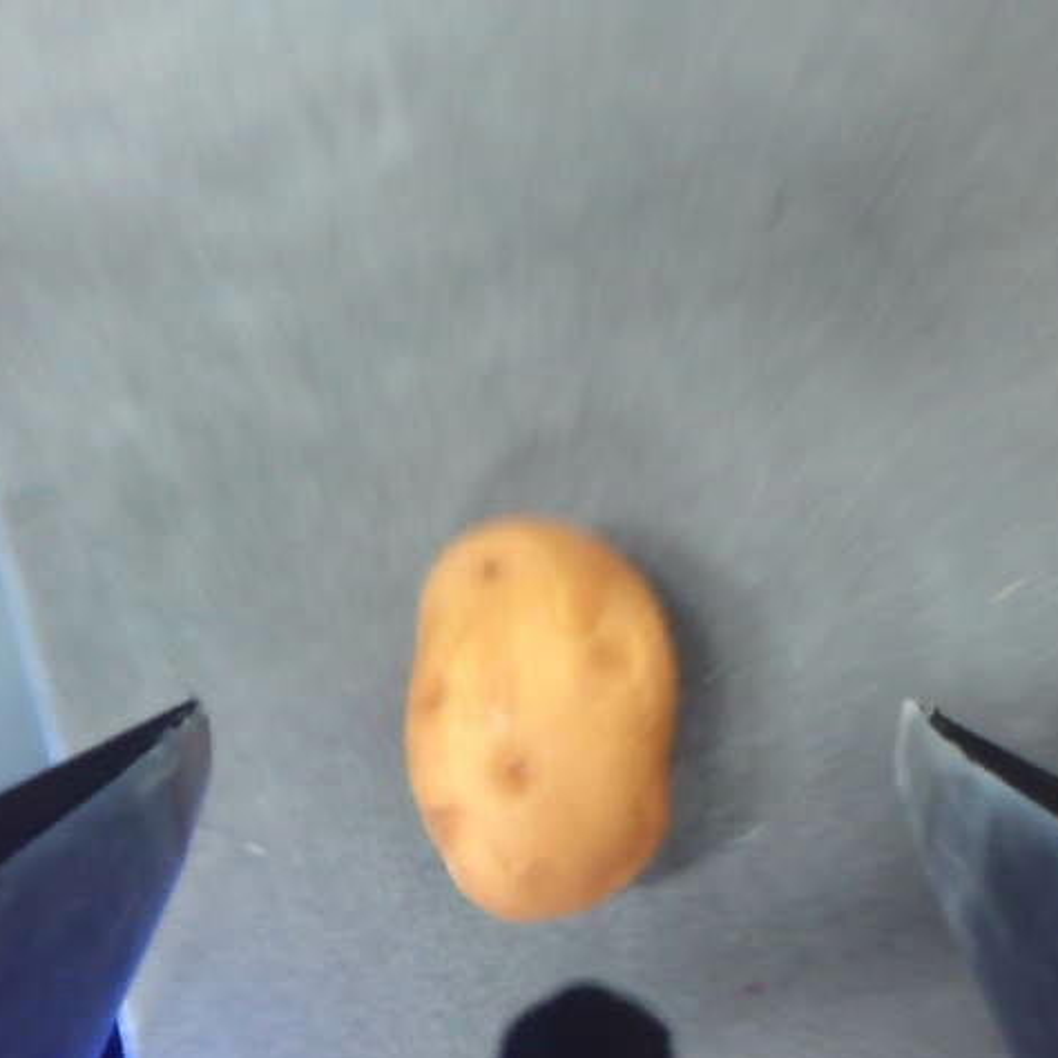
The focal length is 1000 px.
Query: Jaw opening for the potato? (Unit: cm) Number only.
Result: 6.0
Query: The potato length? (Unit: cm) Number only.
Result: 8.8
Query: distance camera the worktop
(Unit: cm) Number only.
Result: 28.8
Query: Estimate the true distance between the worktop at [780, 335] and the potato at [541, 713]. (Unit: cm) Number only.
Result: 13.8
